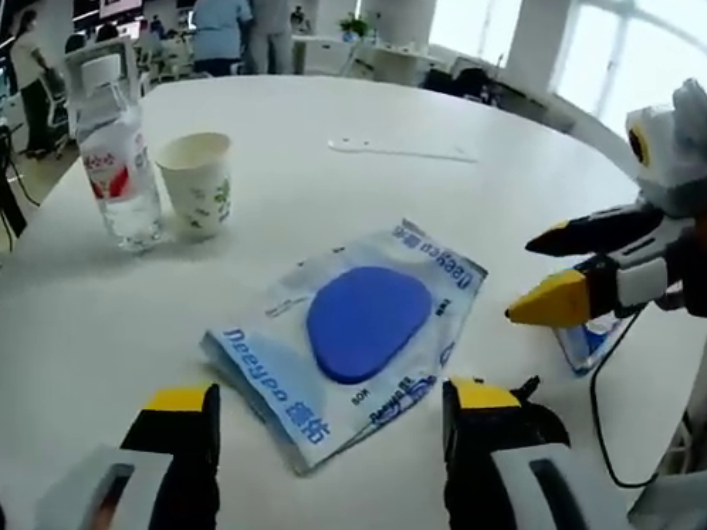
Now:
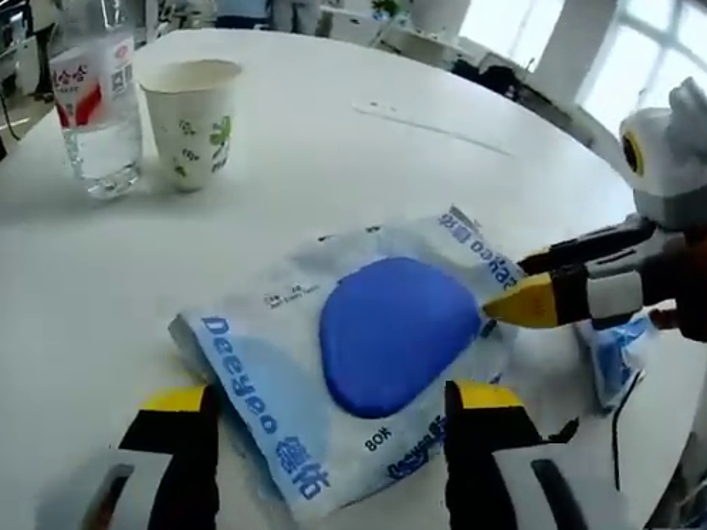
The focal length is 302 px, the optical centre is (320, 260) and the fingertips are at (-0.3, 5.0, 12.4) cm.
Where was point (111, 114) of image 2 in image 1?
[137, 187]
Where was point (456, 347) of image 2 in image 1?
[415, 325]
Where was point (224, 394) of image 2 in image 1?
[244, 379]
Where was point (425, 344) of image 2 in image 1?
[389, 325]
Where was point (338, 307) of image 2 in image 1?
[320, 310]
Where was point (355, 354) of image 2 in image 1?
[338, 340]
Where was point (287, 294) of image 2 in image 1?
[281, 307]
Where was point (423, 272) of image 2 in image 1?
[383, 275]
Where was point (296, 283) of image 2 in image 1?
[286, 298]
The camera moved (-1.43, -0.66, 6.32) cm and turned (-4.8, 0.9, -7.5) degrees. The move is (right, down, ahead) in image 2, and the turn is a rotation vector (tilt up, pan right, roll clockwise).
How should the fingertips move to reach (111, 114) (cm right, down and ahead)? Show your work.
In image 1: (137, 187)
Lens distortion: too large to triangulate
Depth by eye ≈ 13.6 cm
Right of the camera ≈ -12.9 cm
Down from the camera ≈ -9.0 cm
Offset = (right, down, depth) - fingertips = (-12.9, -9.0, 13.6) - (-0.3, 5.0, 12.4) = (-12.6, -14.0, 1.2) cm
Between the fingers? no
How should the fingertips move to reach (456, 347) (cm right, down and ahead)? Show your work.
In image 1: (415, 325)
Lens distortion: too large to triangulate
Depth by eye ≈ 15.2 cm
Right of the camera ≈ 7.6 cm
Down from the camera ≈ 4.9 cm
Offset = (right, down, depth) - fingertips = (7.6, 4.9, 15.2) - (-0.3, 5.0, 12.4) = (7.9, -0.1, 2.8) cm
Between the fingers? no
